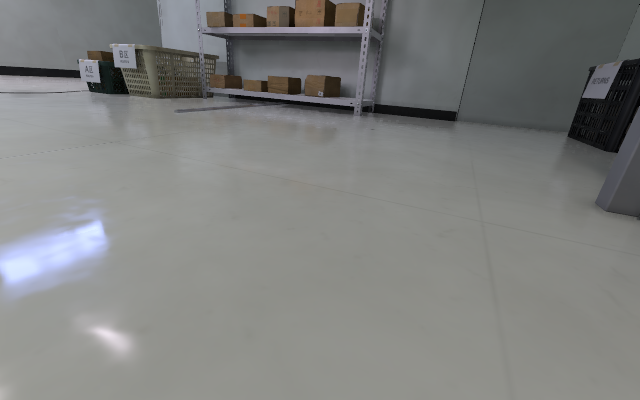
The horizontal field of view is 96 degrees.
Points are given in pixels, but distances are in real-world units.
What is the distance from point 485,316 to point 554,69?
1.825m

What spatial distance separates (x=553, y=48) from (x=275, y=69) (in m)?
1.669

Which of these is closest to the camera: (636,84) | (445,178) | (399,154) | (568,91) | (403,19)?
(445,178)

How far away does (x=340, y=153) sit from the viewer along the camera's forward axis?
744 millimetres

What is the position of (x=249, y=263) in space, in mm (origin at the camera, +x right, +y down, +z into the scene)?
(-68, 62, 279)

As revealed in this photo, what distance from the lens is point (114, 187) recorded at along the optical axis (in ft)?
1.422

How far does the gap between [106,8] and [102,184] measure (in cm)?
531.6

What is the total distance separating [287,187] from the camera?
48.3 cm

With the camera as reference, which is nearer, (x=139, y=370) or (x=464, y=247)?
(x=139, y=370)

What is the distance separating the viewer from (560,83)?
4.905ft

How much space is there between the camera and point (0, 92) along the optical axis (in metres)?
1.536

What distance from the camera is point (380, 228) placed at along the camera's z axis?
1.201ft

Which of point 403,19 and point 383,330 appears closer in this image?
point 383,330

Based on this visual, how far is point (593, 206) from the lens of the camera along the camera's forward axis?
1.627ft

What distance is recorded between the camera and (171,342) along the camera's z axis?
19.2 cm

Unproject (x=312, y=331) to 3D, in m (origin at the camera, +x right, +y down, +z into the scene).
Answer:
(-0.005, 0.095, 0.208)

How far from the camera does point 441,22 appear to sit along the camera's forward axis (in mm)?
1621

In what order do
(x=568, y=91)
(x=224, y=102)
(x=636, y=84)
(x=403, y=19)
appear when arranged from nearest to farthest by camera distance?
1. (x=636, y=84)
2. (x=568, y=91)
3. (x=403, y=19)
4. (x=224, y=102)

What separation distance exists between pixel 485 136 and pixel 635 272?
1042 mm

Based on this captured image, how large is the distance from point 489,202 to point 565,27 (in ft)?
5.172

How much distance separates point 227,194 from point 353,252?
22.8cm

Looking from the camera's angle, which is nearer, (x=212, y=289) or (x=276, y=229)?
(x=212, y=289)

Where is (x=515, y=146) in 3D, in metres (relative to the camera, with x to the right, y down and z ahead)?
(0.702, -0.192, 1.032)
